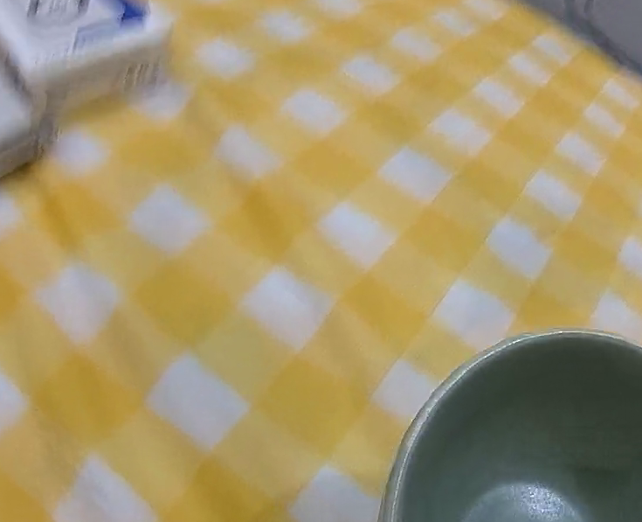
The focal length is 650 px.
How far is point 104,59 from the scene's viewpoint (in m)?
0.285

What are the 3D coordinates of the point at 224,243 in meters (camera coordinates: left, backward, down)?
(0.039, -0.265, -0.008)

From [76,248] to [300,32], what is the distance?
202 mm

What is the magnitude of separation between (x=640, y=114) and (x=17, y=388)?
0.436 metres

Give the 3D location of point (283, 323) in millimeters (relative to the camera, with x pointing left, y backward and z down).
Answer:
(14, -247, 24)

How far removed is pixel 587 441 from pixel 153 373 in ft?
0.474

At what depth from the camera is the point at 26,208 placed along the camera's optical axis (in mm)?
254

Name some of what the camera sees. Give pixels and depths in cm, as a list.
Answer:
- pale green bowl (570, 462): 16.2 cm
- yellow checked tablecloth (234, 269): 25.8 cm

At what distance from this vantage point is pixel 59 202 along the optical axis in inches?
10.22

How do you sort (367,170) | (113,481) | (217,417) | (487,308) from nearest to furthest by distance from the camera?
(113,481) < (217,417) < (487,308) < (367,170)

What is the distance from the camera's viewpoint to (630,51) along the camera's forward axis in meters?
1.442

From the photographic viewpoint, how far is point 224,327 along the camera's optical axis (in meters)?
0.240

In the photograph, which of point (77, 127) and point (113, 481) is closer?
point (113, 481)

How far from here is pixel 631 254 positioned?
0.330m

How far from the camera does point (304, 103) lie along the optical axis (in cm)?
33.5

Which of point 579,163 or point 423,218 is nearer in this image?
point 423,218

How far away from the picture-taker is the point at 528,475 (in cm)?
16.3

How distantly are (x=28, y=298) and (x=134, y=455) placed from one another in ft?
0.247
